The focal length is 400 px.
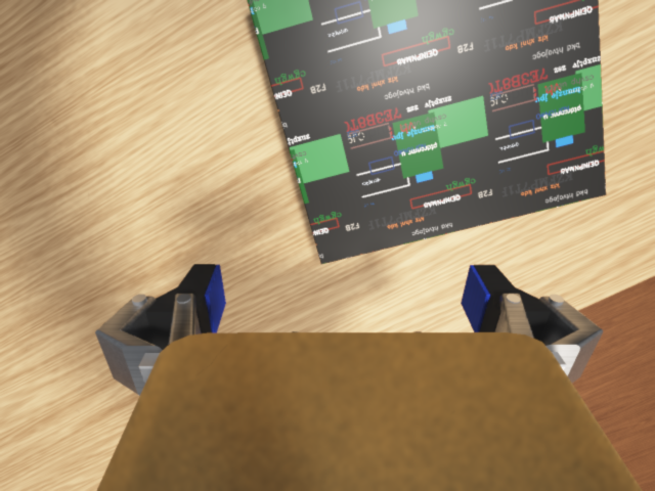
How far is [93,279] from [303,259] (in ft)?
0.561

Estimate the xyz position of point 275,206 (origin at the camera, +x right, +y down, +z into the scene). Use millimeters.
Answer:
(-39, -30, 305)

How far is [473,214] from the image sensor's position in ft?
0.926

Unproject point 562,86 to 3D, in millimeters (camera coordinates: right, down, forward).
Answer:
(150, -102, 256)

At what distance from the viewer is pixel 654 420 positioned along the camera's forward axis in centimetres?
125.2

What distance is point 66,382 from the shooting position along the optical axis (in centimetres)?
35.4

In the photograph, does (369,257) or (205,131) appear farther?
(369,257)

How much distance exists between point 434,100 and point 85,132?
245 mm

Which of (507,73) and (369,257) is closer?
(507,73)

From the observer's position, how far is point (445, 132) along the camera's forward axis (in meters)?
0.265

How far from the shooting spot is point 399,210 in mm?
281

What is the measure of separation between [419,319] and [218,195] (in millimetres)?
191

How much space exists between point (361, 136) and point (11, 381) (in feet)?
1.208

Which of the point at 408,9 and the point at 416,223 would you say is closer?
the point at 408,9

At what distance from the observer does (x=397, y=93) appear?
0.257 metres

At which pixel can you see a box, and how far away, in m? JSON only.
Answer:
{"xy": [433, 113], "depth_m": 0.261}

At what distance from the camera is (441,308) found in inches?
13.12

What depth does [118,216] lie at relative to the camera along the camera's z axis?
12.10 inches
